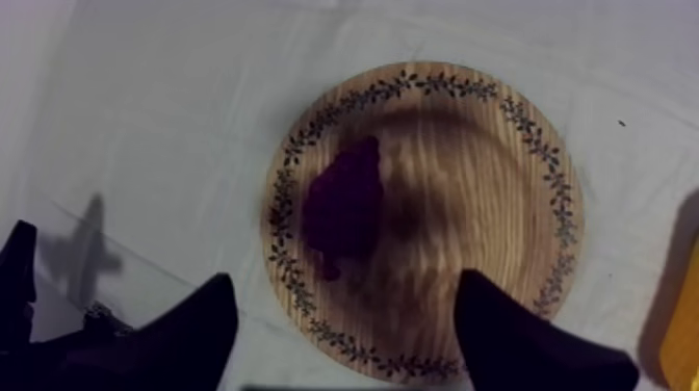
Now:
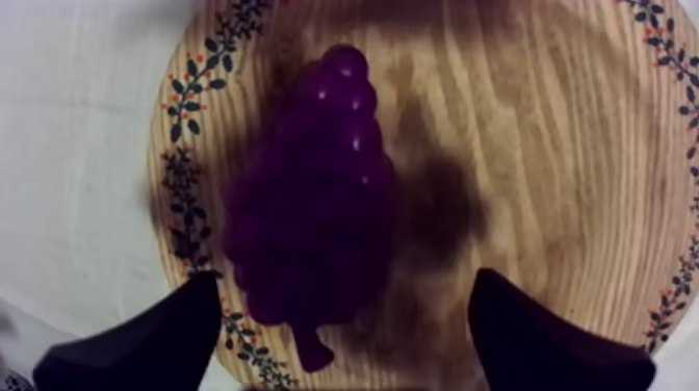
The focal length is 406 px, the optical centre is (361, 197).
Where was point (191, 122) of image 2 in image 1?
[295, 158]
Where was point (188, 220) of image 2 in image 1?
[282, 205]
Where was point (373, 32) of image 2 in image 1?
[385, 132]
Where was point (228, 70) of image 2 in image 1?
[318, 138]
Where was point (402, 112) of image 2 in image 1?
[393, 170]
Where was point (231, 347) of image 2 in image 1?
[284, 280]
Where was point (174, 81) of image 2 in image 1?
[291, 137]
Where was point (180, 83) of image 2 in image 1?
[294, 139]
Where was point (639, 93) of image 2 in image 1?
[517, 168]
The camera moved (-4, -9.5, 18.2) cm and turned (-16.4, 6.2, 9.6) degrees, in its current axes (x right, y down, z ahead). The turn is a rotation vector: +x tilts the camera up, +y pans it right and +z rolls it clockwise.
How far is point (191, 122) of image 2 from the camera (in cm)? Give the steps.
In image 1: (295, 158)
Lens distortion: too large to triangulate
Depth by eye ≈ 17.0 cm
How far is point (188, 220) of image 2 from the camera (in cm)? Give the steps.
In image 1: (282, 205)
Lens distortion: too large to triangulate
Depth by eye ≈ 18.3 cm
